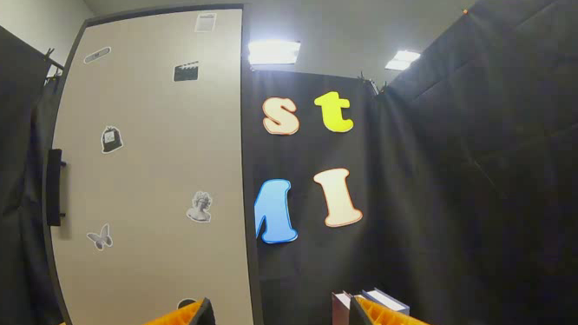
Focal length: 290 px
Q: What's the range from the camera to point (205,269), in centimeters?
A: 42.2 centimeters from the camera.
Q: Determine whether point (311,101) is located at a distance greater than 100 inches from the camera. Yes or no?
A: no
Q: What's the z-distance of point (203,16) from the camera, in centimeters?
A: I'd estimate 49.5 centimeters.
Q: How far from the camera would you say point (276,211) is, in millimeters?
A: 1337 millimeters or so.
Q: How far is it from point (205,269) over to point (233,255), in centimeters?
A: It comes to 5.9 centimeters.
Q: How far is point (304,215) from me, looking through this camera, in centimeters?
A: It's roughly 135.5 centimeters from the lens.
